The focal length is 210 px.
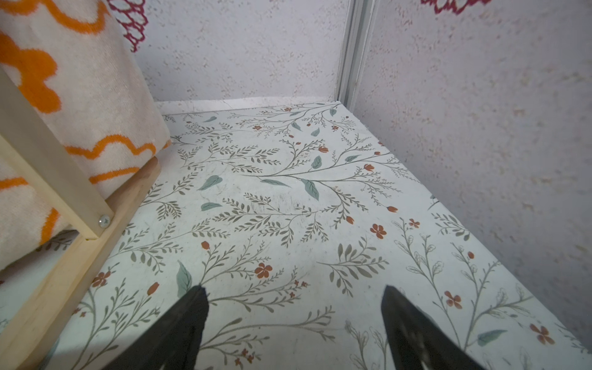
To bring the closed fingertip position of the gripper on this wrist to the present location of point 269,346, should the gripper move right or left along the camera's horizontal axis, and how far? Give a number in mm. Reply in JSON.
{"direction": "left", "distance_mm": 19}

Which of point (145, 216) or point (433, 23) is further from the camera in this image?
point (433, 23)

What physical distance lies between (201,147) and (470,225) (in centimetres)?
39.4

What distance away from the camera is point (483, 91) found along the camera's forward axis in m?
0.243

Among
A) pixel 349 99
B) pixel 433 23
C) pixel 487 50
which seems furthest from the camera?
pixel 349 99

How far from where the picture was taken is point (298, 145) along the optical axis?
337 millimetres

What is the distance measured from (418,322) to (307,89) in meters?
0.488

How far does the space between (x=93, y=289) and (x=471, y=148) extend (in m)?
0.421

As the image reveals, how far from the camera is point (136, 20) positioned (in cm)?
35.4

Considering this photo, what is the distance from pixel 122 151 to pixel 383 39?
435 millimetres

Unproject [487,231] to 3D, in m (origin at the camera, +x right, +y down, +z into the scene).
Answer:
(0.238, 0.058, 0.253)

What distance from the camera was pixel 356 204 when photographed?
0.252m

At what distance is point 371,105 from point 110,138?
0.430 metres

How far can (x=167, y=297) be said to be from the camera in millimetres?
170

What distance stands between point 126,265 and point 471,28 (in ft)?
1.446

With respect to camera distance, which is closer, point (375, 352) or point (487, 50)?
point (375, 352)

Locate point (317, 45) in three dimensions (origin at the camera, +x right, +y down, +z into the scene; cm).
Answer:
(5.1, -26.9, 43.8)

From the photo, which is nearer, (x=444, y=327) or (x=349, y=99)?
(x=444, y=327)

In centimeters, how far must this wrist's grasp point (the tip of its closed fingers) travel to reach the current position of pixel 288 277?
9.7

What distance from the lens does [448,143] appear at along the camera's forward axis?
289mm

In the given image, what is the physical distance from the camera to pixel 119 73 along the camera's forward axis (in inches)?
7.20

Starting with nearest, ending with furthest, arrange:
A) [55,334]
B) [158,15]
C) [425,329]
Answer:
1. [425,329]
2. [55,334]
3. [158,15]

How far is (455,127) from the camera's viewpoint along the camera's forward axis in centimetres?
27.9

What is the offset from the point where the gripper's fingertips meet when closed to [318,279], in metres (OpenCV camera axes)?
(0.022, 0.032, 0.092)

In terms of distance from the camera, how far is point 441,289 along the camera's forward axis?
0.186 meters

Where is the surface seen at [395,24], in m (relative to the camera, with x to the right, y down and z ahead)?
(0.172, -0.246, 0.348)

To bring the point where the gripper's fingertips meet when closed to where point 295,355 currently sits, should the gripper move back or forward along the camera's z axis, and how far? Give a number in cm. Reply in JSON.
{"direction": "forward", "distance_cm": 5.4}
